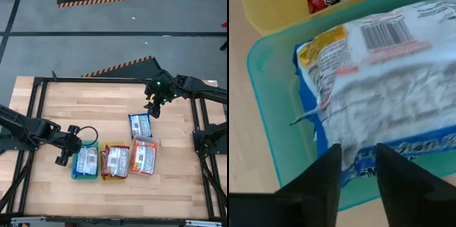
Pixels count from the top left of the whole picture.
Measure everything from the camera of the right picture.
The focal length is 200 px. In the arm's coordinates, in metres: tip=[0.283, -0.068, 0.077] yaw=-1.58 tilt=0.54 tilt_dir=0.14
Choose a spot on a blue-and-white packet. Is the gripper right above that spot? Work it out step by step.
Blue-and-white packet: pixel (412, 94)
Where the gripper would land: (357, 151)
Gap right in the image ≈ 0.033 m
Gap up in the image ≈ 0.032 m
Image right, in the arm's axes = (cos(yaw), sin(yaw)) = (cos(-1.58), sin(-1.58)) = (-0.009, -1.000)
Image up, in the arm's axes = (-sin(yaw), cos(yaw)) = (1.000, -0.009)
Move = gap right × image right + gap up × image up = 0.033 × (-0.009, -1.000) + 0.032 × (1.000, -0.009) = (0.032, -0.033) m
New position = tip + move = (0.283, -0.068) + (0.032, -0.033) = (0.315, -0.101) m
Distance to move = √(0.032² + (-0.033)²) = 0.046 m
Lined up (within 0.02 m)? 0.046 ≥ 0.02, so no
